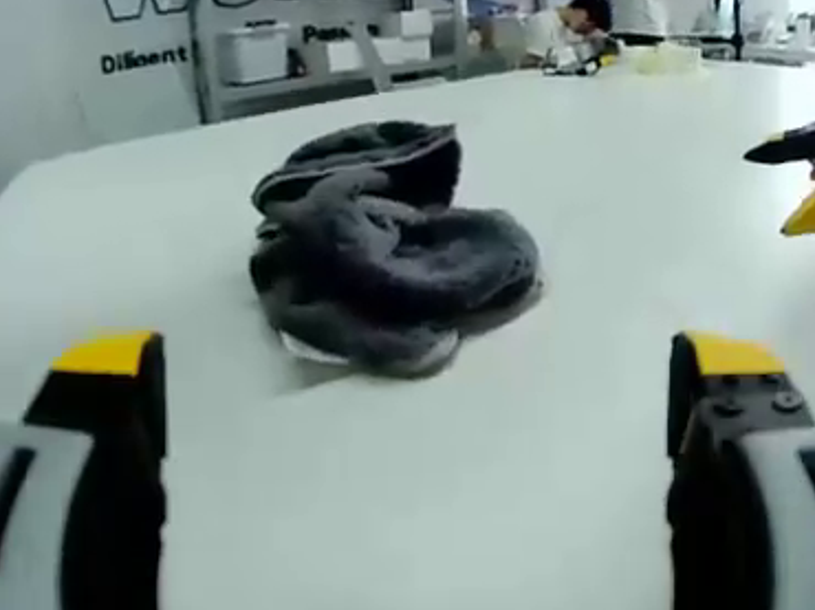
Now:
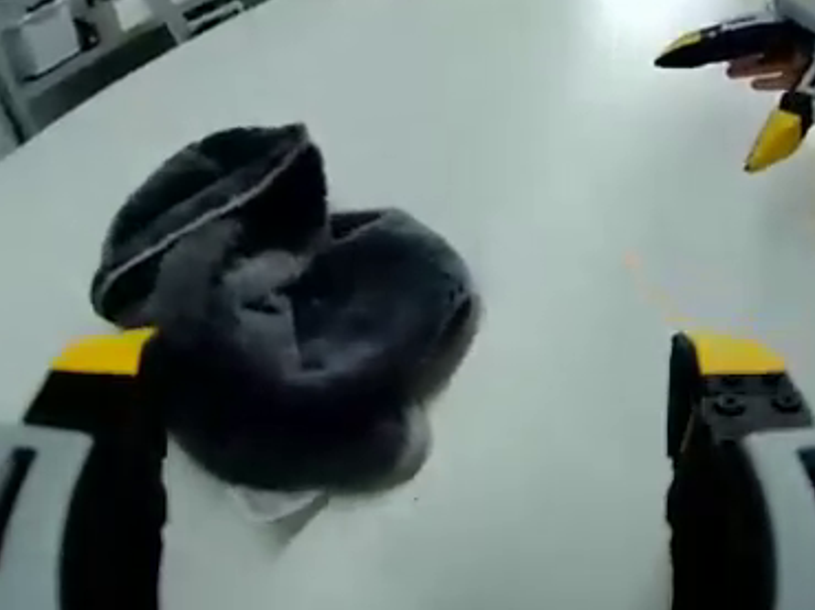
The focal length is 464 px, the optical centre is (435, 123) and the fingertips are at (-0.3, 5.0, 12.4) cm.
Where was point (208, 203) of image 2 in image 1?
[368, 158]
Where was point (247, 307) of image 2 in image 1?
[368, 217]
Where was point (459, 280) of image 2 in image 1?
[528, 259]
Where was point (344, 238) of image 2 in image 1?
[455, 213]
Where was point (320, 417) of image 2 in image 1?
[383, 301]
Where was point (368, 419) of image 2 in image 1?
[415, 321]
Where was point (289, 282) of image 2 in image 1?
[404, 221]
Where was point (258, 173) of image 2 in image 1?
[410, 149]
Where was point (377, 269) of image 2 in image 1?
[469, 234]
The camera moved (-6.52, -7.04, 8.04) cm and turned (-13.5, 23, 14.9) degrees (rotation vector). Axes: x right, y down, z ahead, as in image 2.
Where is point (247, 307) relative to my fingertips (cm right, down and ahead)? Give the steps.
Same point in image 1: (368, 217)
Lens distortion: too large to triangulate
Depth ≈ 20.4 cm
Right of the camera ≈ -9.4 cm
Down from the camera ≈ 9.1 cm
From the fingertips = (right, down, depth) − fingertips = (-9.4, 9.1, 20.4) − (-0.3, 5.0, 12.4) = (-9.1, 4.1, 8.0) cm
If I closed now, would that point be between the fingertips? no
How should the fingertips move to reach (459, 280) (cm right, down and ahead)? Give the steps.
Same point in image 1: (528, 259)
Lens distortion: small
Without the rotation = (528, 259) rotated by (13.5, -23, -14.9) degrees = (357, 142)
Shift in y = 142 − 280 = -138 px
Pixels from centre = 142 − 123 = 19 px
Depth = (focal length × move down − pixels from centre × move ahead) ÷ shift = (464 × (-7.04) − 19 × 8.04) ÷ (-138) = (-3266.56 − 152.76) ÷ (-138) = -3419.32 ÷ (-138) = 24.8 cm
Right of the camera ≈ 1.3 cm
Down from the camera ≈ 8.8 cm
From the fingertips = (right, down, depth) − fingertips = (1.3, 8.8, 24.8) − (-0.3, 5.0, 12.4) = (1.6, 3.8, 12.4) cm
If I closed now, would that point be between the fingertips? no
